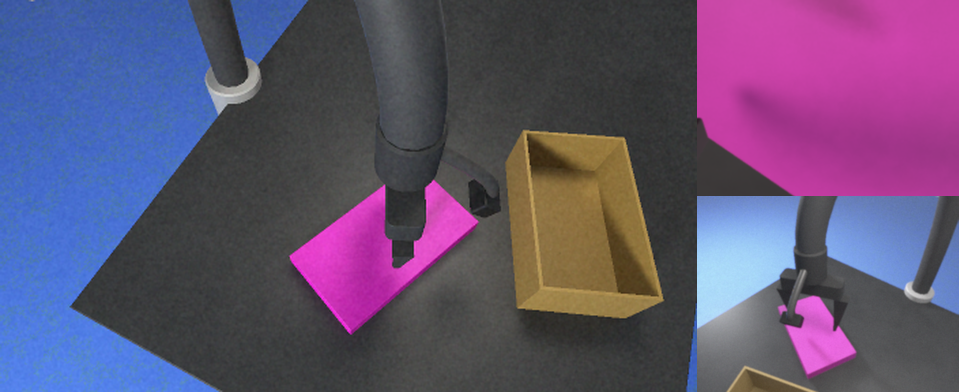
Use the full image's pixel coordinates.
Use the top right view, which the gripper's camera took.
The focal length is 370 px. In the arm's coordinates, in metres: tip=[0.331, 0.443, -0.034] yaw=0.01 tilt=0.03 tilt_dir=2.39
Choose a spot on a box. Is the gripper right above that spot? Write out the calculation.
Box: at (852, 68)
Going straight down, the gripper lands at: (857, 89)
Error right in the image ≈ -0.001 m
Error up in the image ≈ 0.010 m
Image right, in the arm's axes = (cos(yaw), sin(yaw)) = (cos(0.01), sin(0.01)) = (1.000, 0.010)
Image up, in the arm's axes = (-sin(yaw), cos(yaw)) = (-0.010, 1.000)
Move = error right · image right + error up · image up = -0.001 · (1.000, 0.010) + 0.010 · (-0.010, 1.000) = (-0.001, 0.010) m
New position = tip + move = (0.331, 0.443) + (-0.001, 0.010) = (0.330, 0.453) m
Distance to move = √((-0.001)² + 0.010²) = 0.010 m
Lined up (within 0.02 m)? 0.010 < 0.02, so yes
